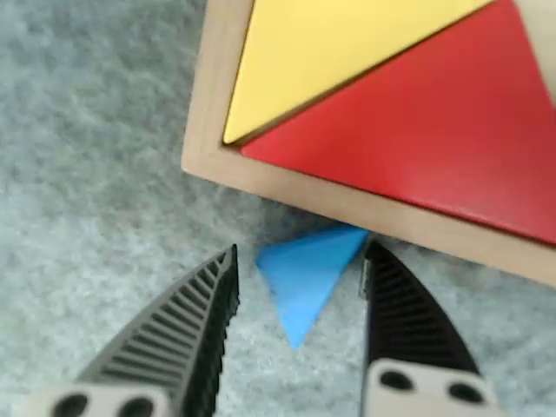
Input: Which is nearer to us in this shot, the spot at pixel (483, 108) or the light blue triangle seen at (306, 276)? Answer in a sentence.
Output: Measured from the camera, the closer of the spot at pixel (483, 108) and the light blue triangle seen at (306, 276) is the spot at pixel (483, 108).
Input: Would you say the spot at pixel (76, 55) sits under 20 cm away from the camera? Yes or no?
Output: Yes.
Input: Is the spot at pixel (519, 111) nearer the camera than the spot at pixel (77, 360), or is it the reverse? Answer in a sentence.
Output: The nearer to the camera, of the spot at pixel (519, 111) and the spot at pixel (77, 360), is the spot at pixel (519, 111).
